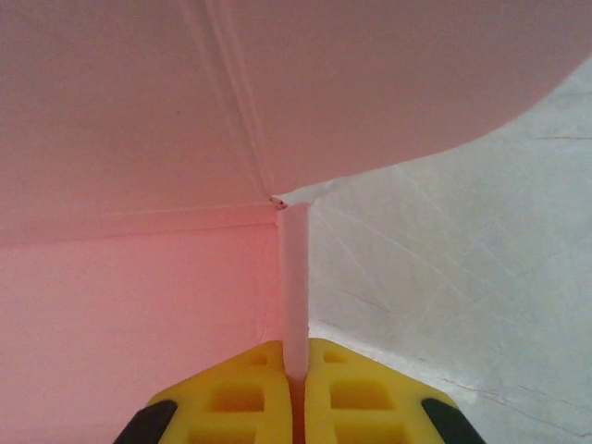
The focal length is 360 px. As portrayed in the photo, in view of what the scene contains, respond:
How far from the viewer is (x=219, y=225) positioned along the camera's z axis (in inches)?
4.27

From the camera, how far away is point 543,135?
11.9 cm

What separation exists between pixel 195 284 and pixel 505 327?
0.112 metres

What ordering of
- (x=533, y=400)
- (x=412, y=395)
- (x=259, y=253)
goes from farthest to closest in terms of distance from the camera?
(x=533, y=400) → (x=259, y=253) → (x=412, y=395)

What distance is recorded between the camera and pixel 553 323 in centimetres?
12.6

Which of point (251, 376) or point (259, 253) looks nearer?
point (251, 376)

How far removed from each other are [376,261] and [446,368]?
5.1 cm

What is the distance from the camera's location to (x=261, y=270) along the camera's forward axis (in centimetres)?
10.8

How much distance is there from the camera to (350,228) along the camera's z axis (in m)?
0.154

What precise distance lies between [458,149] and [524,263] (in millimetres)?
47

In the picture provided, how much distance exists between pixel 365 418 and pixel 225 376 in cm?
2.9

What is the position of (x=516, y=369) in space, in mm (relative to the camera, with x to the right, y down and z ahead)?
(83, 54, 133)

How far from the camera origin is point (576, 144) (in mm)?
116

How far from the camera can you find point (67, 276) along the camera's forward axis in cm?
11.6

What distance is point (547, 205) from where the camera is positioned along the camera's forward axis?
12.2cm

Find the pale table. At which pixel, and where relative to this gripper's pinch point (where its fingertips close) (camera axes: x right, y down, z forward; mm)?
(462, 277), offset (63, -14, 44)

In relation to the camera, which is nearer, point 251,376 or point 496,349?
point 251,376

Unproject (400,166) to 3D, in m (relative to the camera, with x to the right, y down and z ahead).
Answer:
(0.042, -0.022, 0.140)
